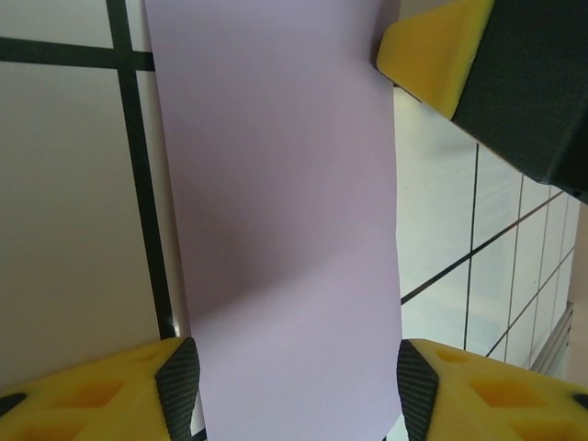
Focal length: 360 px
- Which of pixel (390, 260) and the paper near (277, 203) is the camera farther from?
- Pixel (390, 260), I'd say.
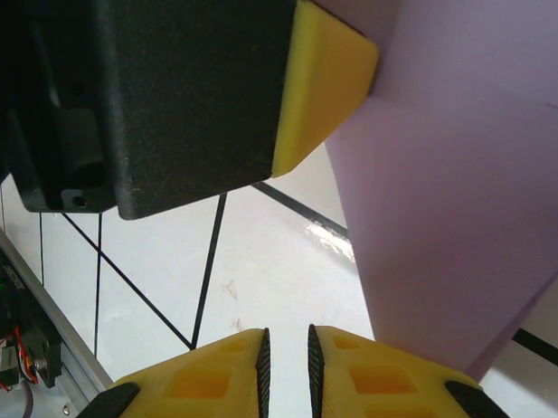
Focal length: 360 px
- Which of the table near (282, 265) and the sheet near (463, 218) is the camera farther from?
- The table, I'd say.
